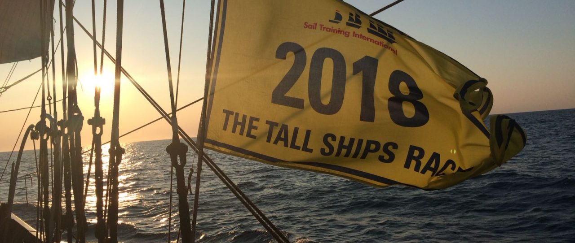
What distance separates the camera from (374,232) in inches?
567

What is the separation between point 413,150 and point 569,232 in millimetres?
11196

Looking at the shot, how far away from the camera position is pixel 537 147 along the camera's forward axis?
131 feet

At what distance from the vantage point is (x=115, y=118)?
331 cm

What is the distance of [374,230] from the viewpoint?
14.7 m

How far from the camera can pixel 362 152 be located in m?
4.23

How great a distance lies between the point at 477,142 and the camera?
4.18 m

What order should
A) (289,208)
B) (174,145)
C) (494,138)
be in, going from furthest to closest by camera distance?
1. (289,208)
2. (494,138)
3. (174,145)

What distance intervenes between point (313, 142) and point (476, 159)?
62.8 inches

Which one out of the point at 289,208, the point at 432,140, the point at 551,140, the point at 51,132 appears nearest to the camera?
the point at 432,140

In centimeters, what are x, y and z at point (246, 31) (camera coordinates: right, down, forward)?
(-38, -83, 395)

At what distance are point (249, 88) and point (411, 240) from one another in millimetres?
10821

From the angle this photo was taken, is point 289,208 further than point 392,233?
Yes

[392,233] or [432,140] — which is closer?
[432,140]

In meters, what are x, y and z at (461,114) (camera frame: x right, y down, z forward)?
(1.72, -0.07, 4.24)

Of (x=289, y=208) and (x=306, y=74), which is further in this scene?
(x=289, y=208)

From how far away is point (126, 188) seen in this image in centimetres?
3083

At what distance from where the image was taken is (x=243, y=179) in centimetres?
3181

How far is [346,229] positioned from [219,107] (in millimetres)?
11998

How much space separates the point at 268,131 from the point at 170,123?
3.43 ft

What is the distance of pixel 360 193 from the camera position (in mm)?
22594

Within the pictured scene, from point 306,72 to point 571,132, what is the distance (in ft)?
197

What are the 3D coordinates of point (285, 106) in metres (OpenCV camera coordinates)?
(-0.02, -0.14, 4.05)
